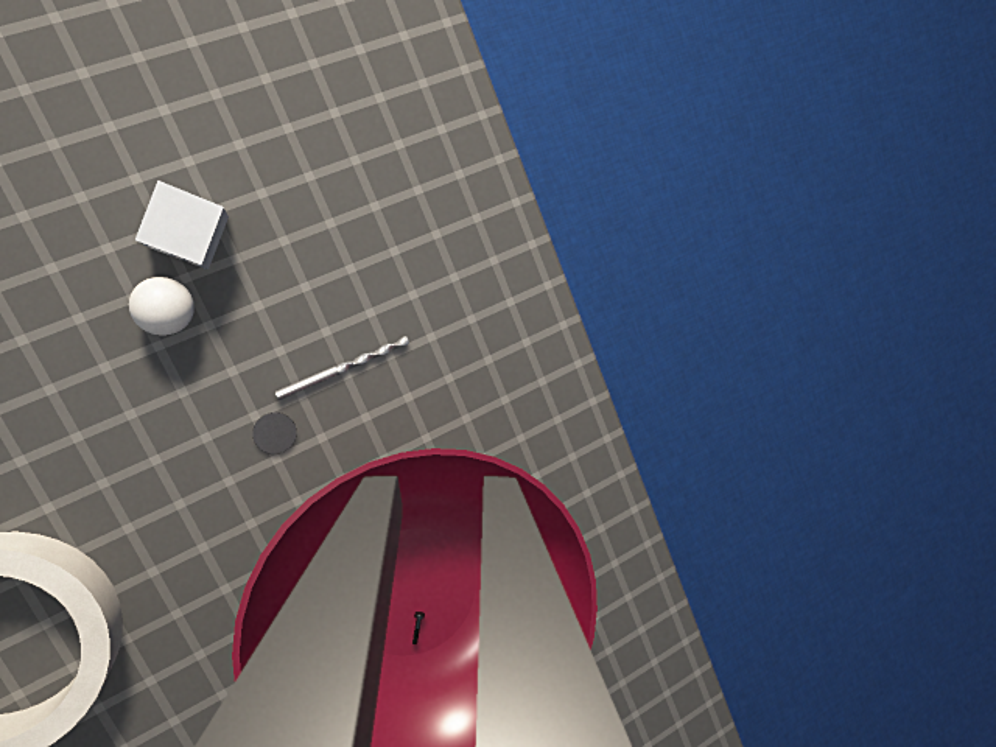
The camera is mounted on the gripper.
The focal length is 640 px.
Which sits nearest the claw tips: the ball or the bowl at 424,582?
=> Closer one's the ball.
Which sits nearest the claw tips: the block or the bolt?
=> Closer one's the block.
Which sits nearest the claw tips: the spot at 450,641 or the drill bit?
=> Closer one's the drill bit.
